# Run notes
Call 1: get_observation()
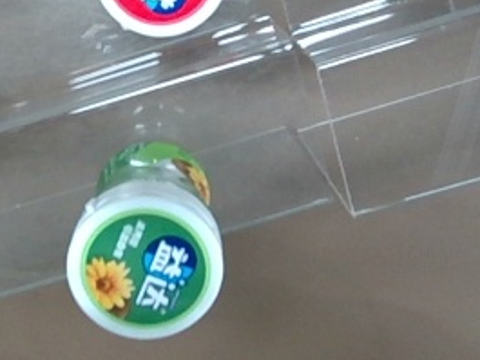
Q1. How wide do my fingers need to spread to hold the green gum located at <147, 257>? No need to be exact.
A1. approx. 52 millimeters

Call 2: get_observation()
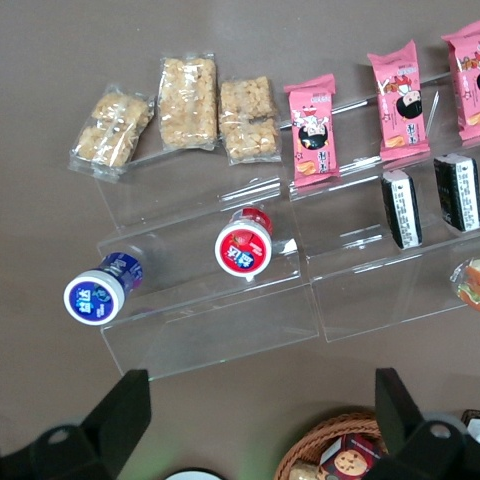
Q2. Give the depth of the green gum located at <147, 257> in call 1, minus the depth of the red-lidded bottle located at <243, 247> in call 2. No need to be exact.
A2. -132 millimeters

